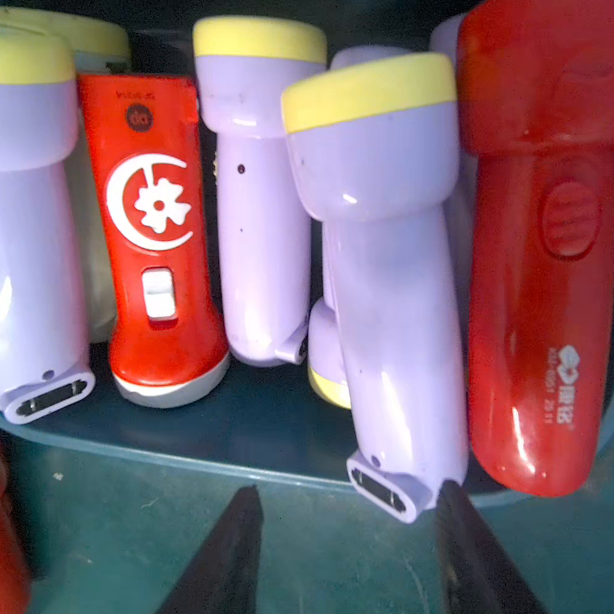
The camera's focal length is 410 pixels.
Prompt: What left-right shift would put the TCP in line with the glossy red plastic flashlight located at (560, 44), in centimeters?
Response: right by 4.3

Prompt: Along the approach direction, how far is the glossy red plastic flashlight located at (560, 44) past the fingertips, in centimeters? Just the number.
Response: 3.9

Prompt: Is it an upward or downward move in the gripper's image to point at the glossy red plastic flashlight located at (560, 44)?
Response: up

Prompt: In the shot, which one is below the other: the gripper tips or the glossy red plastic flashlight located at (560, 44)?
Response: the gripper tips

